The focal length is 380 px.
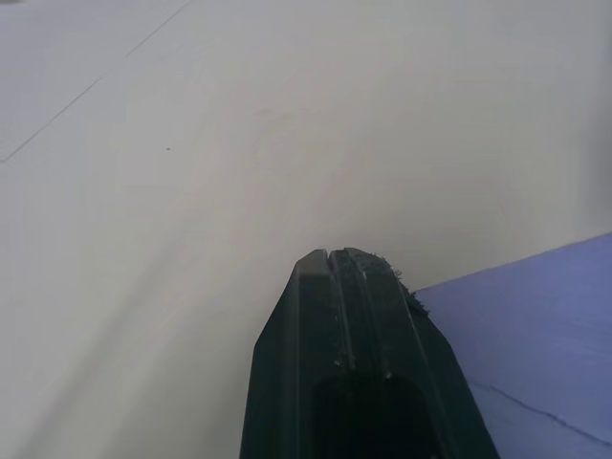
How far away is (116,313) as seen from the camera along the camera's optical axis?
4.14 inches

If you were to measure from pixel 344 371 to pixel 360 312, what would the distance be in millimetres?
11

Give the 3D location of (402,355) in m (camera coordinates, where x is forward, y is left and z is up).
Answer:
(0.058, -0.015, -0.020)

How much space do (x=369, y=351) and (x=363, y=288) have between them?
1.3cm

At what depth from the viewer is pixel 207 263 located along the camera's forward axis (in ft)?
0.360

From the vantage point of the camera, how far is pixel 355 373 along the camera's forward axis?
56 millimetres

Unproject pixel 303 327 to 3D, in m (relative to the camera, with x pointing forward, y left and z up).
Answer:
(0.062, 0.000, -0.016)

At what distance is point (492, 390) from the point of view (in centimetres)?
7.8

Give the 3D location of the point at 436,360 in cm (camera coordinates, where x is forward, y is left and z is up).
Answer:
(6.1, -2.1, -2.1)

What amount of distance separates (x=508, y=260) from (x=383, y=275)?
0.040 m

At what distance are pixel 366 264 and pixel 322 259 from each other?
0.011m

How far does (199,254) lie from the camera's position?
0.112m

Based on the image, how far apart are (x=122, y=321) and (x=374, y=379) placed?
0.077m

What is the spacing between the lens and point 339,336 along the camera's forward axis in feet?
0.198

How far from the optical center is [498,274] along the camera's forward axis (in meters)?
0.095

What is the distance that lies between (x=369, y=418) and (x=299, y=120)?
0.369 ft

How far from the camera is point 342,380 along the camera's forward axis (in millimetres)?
56

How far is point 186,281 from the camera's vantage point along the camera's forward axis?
107mm
